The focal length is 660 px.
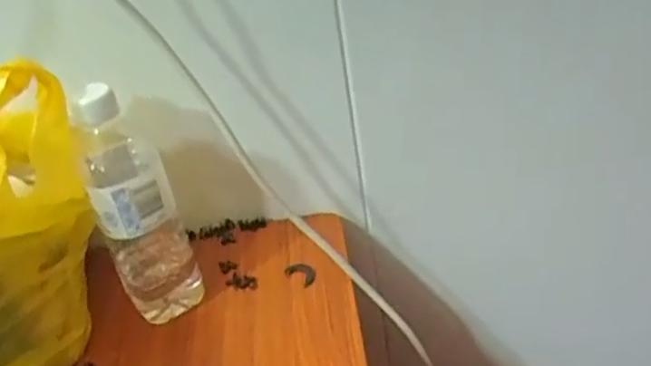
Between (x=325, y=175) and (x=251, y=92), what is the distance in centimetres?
12.1

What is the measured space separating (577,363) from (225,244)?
0.483 m

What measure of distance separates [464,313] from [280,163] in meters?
0.304

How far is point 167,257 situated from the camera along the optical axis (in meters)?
0.616

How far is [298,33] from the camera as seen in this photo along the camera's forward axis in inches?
28.91

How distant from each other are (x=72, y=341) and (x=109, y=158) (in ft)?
0.532

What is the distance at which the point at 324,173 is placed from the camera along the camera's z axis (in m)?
0.687

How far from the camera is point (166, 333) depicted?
1.941 ft

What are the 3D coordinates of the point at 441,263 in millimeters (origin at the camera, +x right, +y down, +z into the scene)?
(128, 89, 735)

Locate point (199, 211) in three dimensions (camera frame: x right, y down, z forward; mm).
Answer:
(-130, 30, 687)

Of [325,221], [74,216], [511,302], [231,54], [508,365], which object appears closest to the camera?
[74,216]

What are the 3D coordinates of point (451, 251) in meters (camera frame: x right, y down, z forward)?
(0.134, 0.073, 0.709)

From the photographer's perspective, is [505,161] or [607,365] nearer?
[505,161]

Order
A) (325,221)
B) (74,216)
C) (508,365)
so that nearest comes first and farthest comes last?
(74,216), (325,221), (508,365)

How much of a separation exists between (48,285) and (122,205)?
0.108m

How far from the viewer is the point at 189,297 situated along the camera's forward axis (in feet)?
2.001

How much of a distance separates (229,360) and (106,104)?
22.5 cm

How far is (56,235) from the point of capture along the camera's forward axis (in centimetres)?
54.0

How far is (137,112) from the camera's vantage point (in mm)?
615

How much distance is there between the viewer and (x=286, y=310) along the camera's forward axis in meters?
0.587

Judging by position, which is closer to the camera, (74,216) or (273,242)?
(74,216)

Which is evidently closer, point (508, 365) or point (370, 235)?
point (370, 235)

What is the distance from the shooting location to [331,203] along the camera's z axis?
69.8 centimetres
